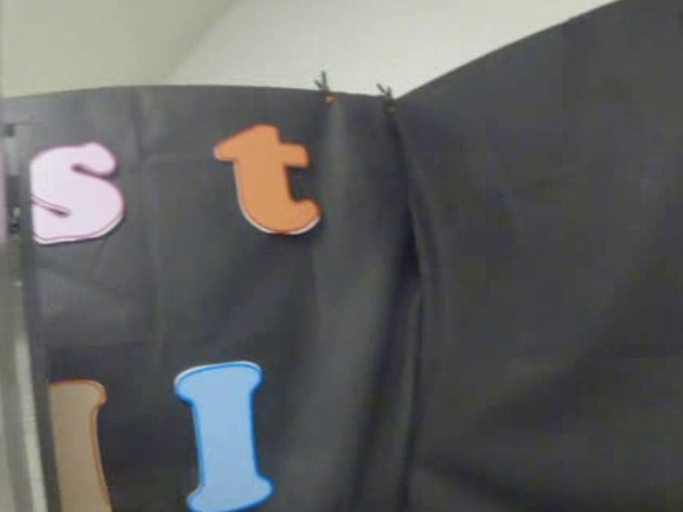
Looking through the camera, point (155, 207) is about 95.2 cm away.
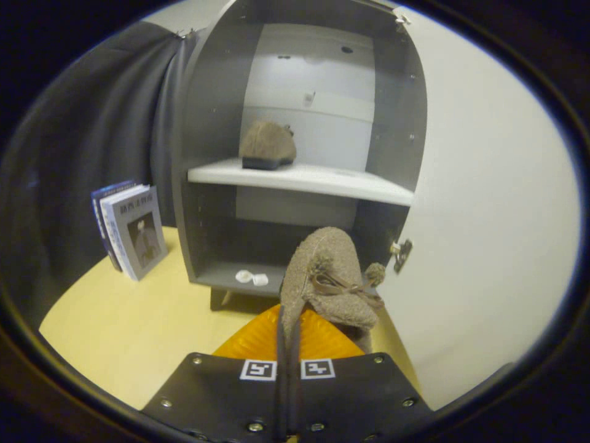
Looking through the camera, point (173, 96) is about 53.5 cm away.
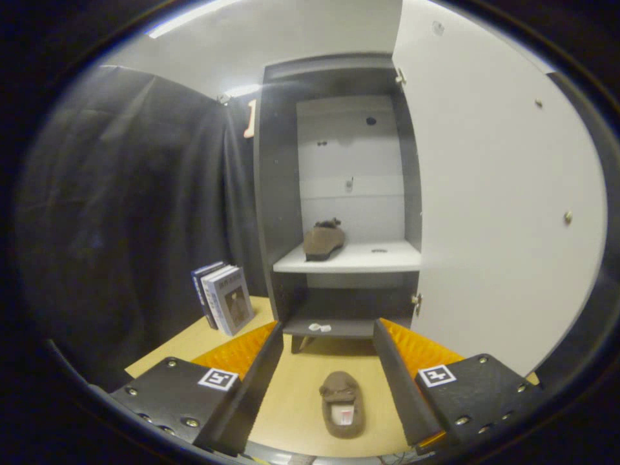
Looking through the camera, point (172, 188) is about 77.1 cm away.
